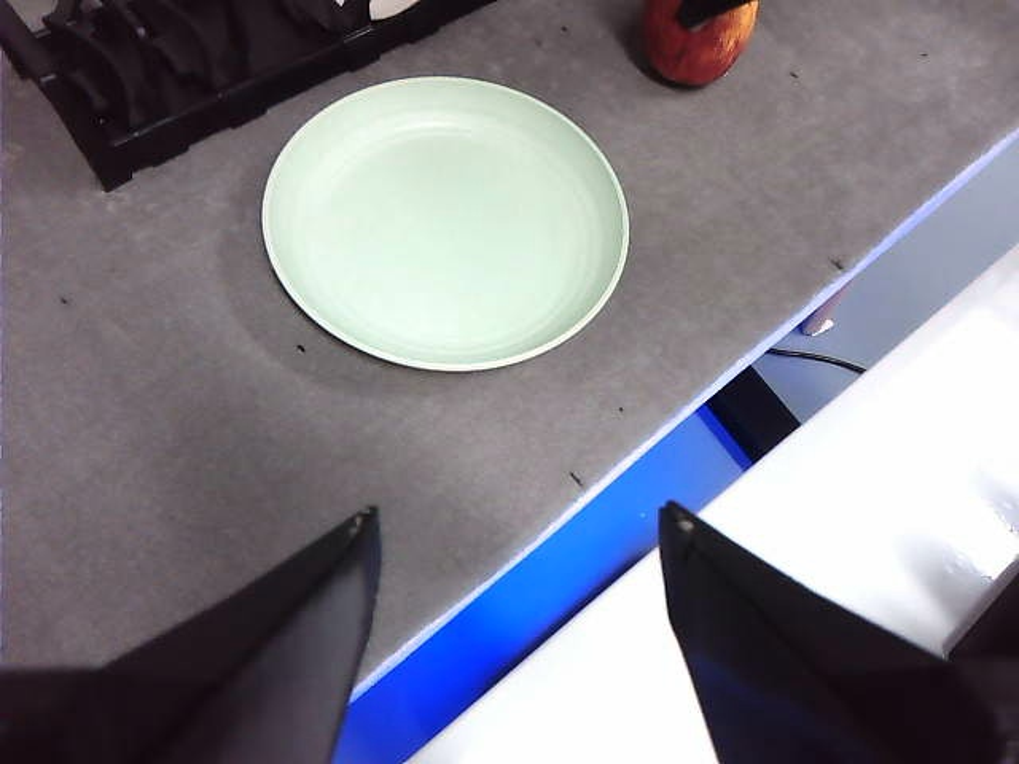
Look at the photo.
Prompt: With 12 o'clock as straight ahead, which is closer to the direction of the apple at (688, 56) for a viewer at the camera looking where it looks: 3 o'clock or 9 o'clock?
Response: 3 o'clock

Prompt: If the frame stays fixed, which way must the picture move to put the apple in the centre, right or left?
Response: Left

